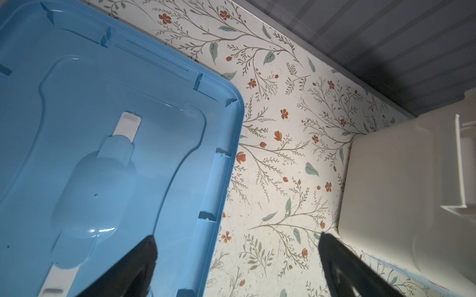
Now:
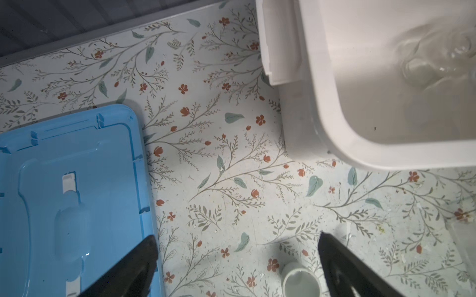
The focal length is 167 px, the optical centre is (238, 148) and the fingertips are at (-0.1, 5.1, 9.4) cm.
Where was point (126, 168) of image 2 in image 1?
[205, 154]
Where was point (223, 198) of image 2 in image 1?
[279, 243]
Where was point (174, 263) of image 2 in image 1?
[208, 295]
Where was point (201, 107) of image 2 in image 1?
[292, 142]
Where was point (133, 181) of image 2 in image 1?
[206, 174]
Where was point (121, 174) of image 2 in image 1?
[196, 157]
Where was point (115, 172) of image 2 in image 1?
[190, 150]
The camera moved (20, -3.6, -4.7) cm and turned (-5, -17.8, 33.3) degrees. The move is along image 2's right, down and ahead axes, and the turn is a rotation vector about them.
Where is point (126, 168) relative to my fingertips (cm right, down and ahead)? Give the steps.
Match in image 1: (205, 154)
Lens distortion: small
Corrected for the turn = (205, 154) rotated by (5, 17.8, -33.3) degrees = (259, 142)
Disparity in x = 259 − 126 = 133 px
Pixels from centre = 259 − 238 = 21 px
Depth = (focal length × move right − pixels from centre × move ahead) ÷ disparity = (167 × 20 − 21 × (-4.7)) ÷ 133 = (3340 − (-98.7)) ÷ 133 = 3438.7 ÷ 133 = 25.9 cm
Right of the camera ≈ -17.4 cm
Down from the camera ≈ 2.9 cm
Offset = (right, down, depth) − fingertips = (-17.4, 2.9, 25.9) − (-0.1, 5.1, 9.4) = (-17.3, -2.2, 16.5) cm
Between the fingers? no
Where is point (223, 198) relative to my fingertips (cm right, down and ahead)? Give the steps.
Match in image 1: (279, 243)
Lens distortion: small
Corrected for the turn = (279, 243) rotated by (5, 17.8, -33.3) degrees = (386, 182)
Disparity in x = 386 − 223 = 163 px
Pixels from centre = 386 − 238 = 148 px
Depth = (focal length × move right − pixels from centre × move ahead) ÷ disparity = (167 × 20 − 148 × (-4.7)) ÷ 163 = (3340 − (-695.6)) ÷ 163 = 4035.6 ÷ 163 = 24.8 cm
Right of the camera ≈ -2.3 cm
Down from the camera ≈ 7.0 cm
Offset = (right, down, depth) − fingertips = (-2.3, 7.0, 24.8) − (-0.1, 5.1, 9.4) = (-2.2, 1.9, 15.4) cm
Between the fingers? no
